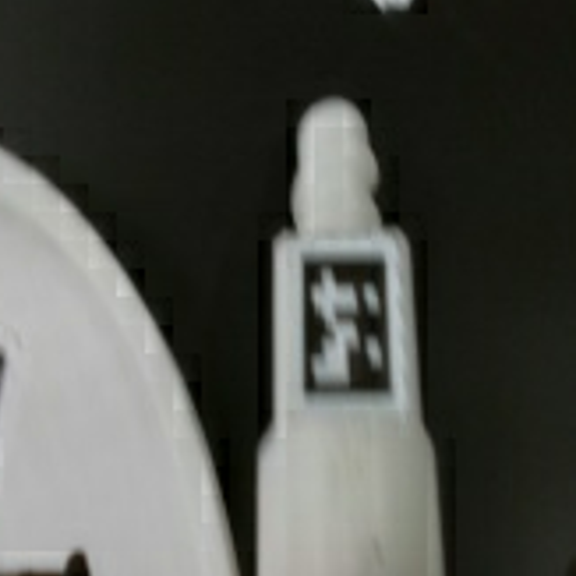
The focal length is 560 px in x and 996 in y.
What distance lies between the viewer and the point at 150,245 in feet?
0.537

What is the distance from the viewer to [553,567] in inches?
5.88

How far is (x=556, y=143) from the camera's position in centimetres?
16.6

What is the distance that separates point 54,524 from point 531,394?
13.2 cm

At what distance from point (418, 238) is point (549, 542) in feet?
0.192

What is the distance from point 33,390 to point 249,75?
0.262 feet

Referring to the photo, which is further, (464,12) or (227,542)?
(464,12)

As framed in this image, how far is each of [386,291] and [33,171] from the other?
10.9 centimetres

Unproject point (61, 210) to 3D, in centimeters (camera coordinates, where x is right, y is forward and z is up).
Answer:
(-6.0, 14.9, 1.2)

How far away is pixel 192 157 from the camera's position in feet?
0.549

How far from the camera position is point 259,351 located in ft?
0.523

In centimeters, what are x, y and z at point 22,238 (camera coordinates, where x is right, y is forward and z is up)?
(-7.6, 16.1, 0.8)

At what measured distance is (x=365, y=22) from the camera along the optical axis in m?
0.173

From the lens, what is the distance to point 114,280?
0.146m

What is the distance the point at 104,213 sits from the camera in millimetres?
165

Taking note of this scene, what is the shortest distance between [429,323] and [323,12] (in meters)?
0.063

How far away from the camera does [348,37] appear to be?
172mm

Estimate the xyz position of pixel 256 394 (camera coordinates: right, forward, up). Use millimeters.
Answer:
(-9, 158, -17)

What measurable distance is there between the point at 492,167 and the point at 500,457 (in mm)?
48

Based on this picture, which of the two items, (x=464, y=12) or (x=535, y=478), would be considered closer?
(x=535, y=478)
